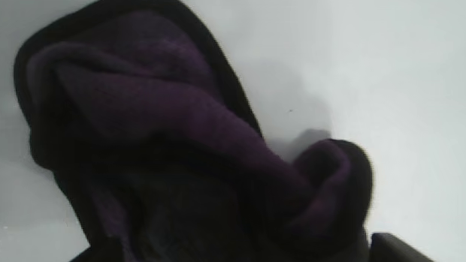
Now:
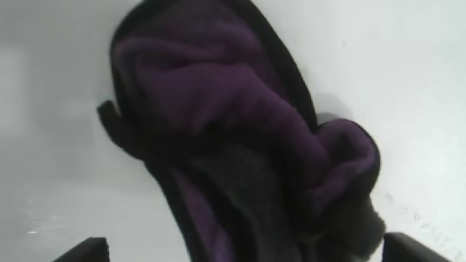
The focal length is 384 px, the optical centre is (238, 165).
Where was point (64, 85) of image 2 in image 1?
out of view
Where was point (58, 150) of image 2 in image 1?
out of view
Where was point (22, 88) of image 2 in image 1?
out of view
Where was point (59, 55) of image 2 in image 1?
out of view
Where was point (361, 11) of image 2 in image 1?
[303, 85]
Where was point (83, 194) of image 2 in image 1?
out of view
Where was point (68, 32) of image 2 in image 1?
out of view
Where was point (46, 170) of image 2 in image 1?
out of view
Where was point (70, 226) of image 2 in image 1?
out of view
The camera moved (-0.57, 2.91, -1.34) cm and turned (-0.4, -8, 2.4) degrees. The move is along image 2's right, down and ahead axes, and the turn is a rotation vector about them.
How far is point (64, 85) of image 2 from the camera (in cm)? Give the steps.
In image 1: out of view, so can't triangulate
Estimated depth ≈ 16.8 cm
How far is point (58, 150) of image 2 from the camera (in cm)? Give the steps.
In image 1: out of view, so can't triangulate
Estimated depth ≈ 17.3 cm
